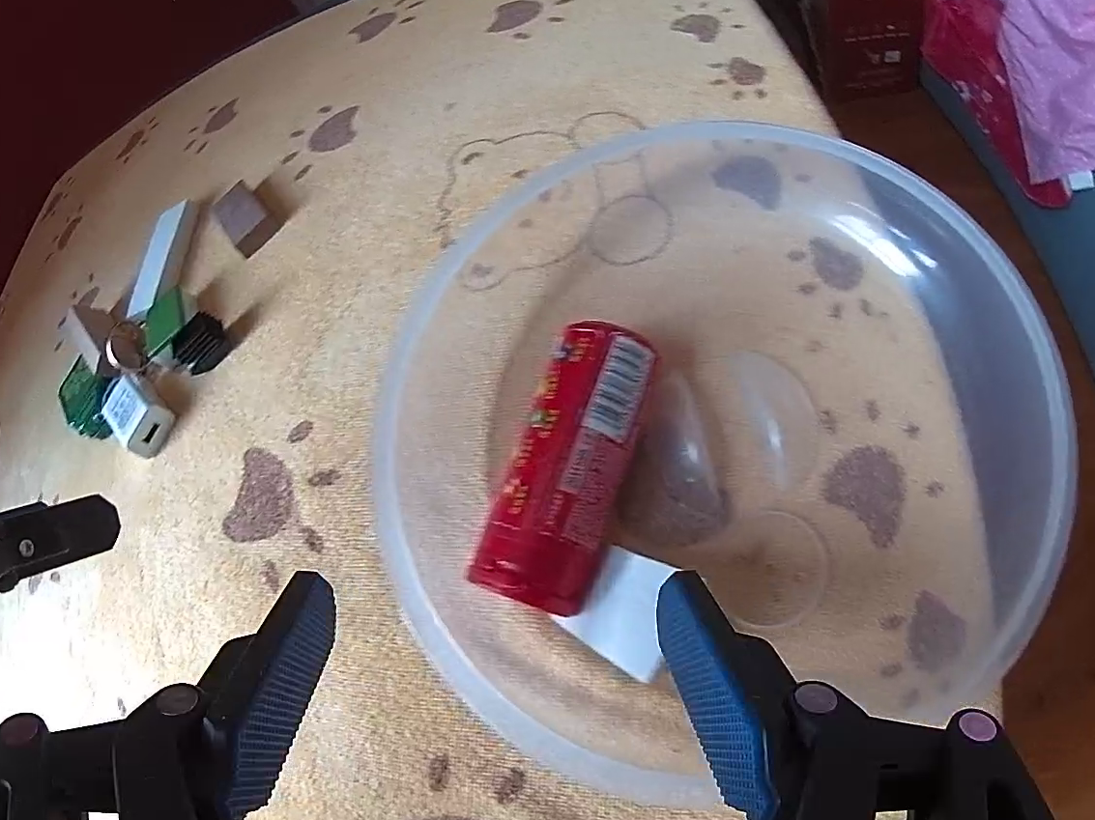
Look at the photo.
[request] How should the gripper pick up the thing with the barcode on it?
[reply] Gently, around its middle.
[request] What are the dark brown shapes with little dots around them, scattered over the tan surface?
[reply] They are printed paw prints.
[request] Quick check: width of the red tube located at (569, 464)?
[reply] 3.3 cm
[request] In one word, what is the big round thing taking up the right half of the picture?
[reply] Bowl
